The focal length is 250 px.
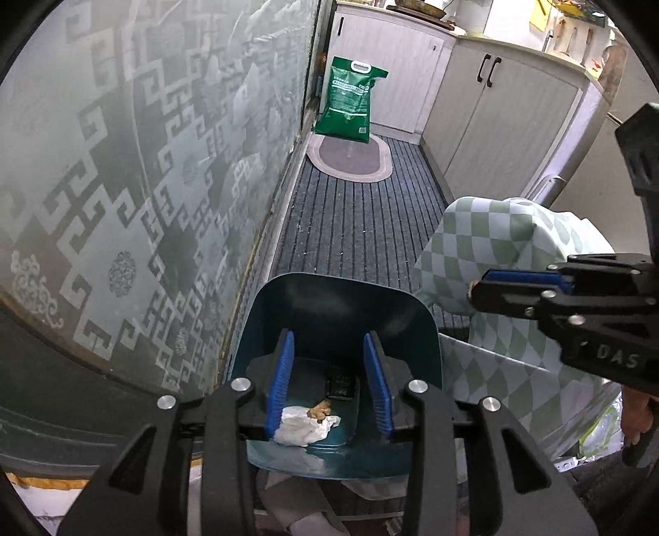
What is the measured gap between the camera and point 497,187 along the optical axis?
59.4 cm

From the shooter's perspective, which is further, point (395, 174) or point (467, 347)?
point (395, 174)

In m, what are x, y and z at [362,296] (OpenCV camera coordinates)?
(0.045, 0.029, 0.319)

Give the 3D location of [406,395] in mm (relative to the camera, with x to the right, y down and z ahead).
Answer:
(26, 40, 73)

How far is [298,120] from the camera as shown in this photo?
28.63 inches

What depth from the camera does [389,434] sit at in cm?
6.3

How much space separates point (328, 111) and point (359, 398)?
1168 mm

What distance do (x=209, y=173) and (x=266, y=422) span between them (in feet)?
0.78

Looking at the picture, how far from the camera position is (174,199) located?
0.556ft

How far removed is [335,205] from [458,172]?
0.51 metres

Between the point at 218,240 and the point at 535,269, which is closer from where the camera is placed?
the point at 535,269

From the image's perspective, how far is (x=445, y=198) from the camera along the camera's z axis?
92.8cm

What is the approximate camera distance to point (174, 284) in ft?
0.63

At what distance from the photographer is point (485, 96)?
1.949ft

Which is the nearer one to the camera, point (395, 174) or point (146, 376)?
point (146, 376)

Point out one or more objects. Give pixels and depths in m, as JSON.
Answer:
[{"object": "dark teal bin", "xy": [342, 304], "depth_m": 0.336}]

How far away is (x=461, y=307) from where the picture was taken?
31.2 cm

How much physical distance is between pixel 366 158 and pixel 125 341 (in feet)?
3.62
